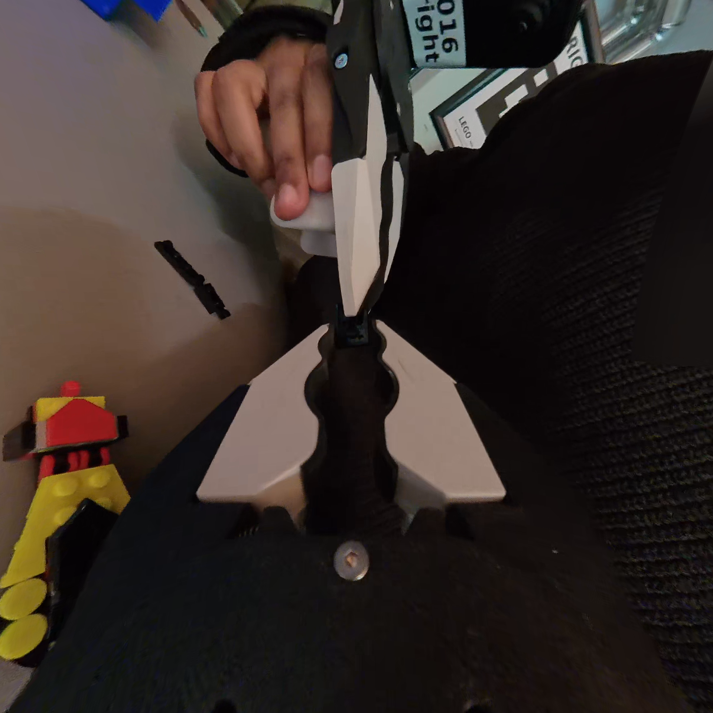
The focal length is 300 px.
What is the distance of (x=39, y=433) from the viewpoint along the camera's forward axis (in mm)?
87

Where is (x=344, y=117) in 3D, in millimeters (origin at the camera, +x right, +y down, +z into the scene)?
(-5, -98, 123)

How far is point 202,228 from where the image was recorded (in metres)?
0.203

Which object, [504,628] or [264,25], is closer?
[504,628]

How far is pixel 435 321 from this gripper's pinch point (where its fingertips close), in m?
0.083

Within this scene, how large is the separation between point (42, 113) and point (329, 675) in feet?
0.782

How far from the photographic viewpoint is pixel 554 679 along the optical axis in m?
0.039

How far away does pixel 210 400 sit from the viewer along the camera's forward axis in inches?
6.07

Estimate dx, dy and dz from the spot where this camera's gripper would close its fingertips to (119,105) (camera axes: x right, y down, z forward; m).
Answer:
(-0.147, -0.141, 0.032)

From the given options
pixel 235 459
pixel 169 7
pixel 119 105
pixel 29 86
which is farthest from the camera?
pixel 169 7

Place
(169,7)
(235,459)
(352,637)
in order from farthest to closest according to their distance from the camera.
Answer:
(169,7) > (235,459) > (352,637)

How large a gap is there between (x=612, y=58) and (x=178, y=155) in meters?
3.371

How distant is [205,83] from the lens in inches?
6.19

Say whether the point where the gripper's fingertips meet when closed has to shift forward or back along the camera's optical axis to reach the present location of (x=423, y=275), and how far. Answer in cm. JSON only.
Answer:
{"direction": "forward", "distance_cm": 7.8}

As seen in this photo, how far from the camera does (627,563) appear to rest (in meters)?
0.122

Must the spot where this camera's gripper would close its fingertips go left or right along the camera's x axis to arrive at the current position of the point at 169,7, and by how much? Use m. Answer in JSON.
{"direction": "left", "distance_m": 0.181}

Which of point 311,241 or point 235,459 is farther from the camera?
point 311,241

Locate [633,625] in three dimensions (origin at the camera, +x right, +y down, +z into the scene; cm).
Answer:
(4.3, 4.2, 4.6)

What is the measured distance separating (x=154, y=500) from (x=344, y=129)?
0.143 meters

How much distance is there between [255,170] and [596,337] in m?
0.198

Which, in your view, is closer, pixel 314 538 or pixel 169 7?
pixel 314 538

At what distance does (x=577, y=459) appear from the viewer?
0.137 m

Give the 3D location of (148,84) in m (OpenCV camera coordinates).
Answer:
(-0.150, -0.196, 0.216)

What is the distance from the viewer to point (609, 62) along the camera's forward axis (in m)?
2.127

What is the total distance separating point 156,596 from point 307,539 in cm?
2.4

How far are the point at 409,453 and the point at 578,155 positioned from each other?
0.710 feet

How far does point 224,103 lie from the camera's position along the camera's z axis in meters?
0.153
